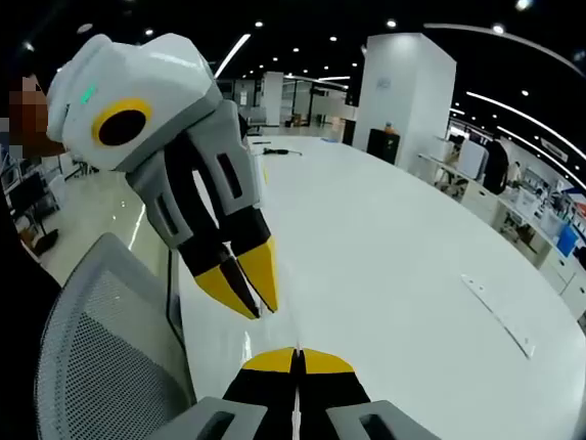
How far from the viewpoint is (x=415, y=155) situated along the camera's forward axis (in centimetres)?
240.6

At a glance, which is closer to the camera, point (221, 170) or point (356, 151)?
point (221, 170)

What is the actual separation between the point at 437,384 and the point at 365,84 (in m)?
3.47

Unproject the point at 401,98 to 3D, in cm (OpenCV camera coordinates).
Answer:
(135.1, -159.1, 220.7)

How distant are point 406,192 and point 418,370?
775 mm

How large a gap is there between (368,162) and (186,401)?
133.4 cm

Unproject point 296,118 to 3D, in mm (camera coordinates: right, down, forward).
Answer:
(77, -2898, 5682)

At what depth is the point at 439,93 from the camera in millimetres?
2085

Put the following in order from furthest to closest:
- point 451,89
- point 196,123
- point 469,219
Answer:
point 451,89
point 469,219
point 196,123

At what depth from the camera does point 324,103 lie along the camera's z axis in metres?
5.39

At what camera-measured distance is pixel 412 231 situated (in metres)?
0.56

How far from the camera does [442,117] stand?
224.9cm

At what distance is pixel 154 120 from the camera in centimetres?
7.9

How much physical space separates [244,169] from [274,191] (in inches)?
22.47

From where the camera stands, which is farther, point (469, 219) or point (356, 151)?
point (356, 151)

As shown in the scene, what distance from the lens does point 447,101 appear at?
216.5 centimetres

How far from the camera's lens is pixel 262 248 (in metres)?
0.13

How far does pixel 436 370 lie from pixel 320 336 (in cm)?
19.7

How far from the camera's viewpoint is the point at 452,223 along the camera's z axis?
656 mm

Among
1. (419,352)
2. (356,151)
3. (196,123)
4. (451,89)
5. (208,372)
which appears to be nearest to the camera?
(196,123)

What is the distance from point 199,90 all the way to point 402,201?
2.655ft

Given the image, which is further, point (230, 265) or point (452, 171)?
point (452, 171)

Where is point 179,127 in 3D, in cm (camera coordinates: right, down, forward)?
(-6.3, -5.4, 10.2)
